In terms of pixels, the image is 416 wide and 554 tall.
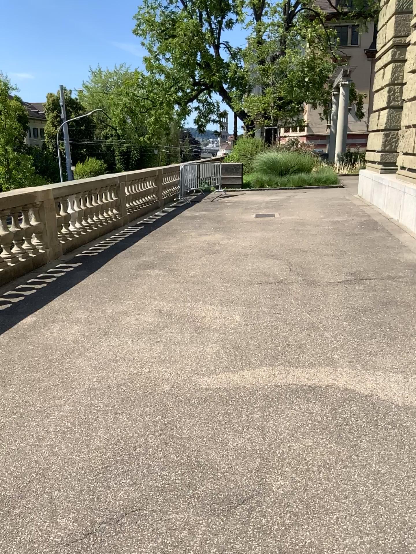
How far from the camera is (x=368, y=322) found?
3963 millimetres

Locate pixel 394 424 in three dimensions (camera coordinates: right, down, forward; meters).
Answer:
(1.03, 0.85, 2.54)

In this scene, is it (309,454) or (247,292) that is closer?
(309,454)

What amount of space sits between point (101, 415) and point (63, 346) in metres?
1.28

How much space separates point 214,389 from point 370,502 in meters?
1.25

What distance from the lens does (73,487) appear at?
2.20 m

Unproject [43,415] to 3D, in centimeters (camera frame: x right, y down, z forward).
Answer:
(-101, 89, 283)

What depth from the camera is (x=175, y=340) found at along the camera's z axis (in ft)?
12.8

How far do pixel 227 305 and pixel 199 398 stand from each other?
1741 millimetres

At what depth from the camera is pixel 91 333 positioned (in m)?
4.15

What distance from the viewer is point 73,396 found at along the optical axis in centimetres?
303

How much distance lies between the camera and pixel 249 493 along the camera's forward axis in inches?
82.6

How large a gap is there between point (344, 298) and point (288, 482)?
8.76 feet

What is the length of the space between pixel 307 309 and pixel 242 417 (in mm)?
1877

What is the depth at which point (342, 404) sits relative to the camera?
276 cm

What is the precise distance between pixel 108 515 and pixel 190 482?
400 millimetres

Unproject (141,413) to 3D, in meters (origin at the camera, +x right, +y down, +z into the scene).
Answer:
(-0.40, 0.86, 2.78)

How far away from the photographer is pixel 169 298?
4941 millimetres

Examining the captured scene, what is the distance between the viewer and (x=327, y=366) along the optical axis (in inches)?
129

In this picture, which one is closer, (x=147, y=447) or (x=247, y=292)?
(x=147, y=447)
